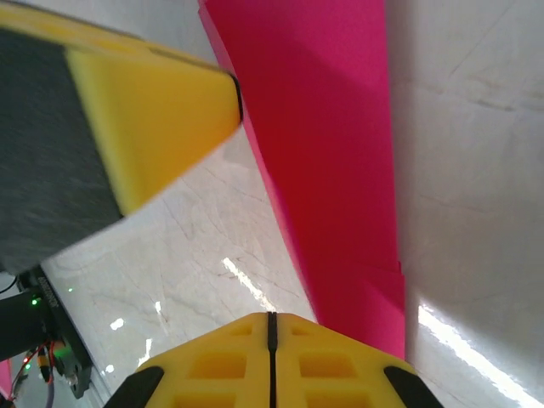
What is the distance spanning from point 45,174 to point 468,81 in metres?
0.10

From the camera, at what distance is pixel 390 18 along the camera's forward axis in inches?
3.59

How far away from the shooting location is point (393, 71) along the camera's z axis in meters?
0.09

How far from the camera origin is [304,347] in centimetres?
7.0

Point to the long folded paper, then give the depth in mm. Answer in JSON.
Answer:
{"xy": [331, 153], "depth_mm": 108}

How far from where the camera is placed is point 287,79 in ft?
0.37

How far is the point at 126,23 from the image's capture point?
177mm

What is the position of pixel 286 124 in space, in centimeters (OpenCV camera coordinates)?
(0.6, -2.8, 11.7)

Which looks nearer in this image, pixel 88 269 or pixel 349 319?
pixel 349 319

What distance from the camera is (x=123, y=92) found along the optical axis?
0.07m

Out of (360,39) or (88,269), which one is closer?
(360,39)

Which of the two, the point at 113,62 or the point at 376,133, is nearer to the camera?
the point at 113,62

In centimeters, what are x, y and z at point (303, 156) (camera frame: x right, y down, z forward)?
(1.2, -1.7, 11.5)

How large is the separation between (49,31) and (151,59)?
1.9 centimetres

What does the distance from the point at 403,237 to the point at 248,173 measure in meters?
0.07

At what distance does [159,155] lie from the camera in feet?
0.25

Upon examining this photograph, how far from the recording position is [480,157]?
3.29 inches

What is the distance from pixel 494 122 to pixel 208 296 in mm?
143
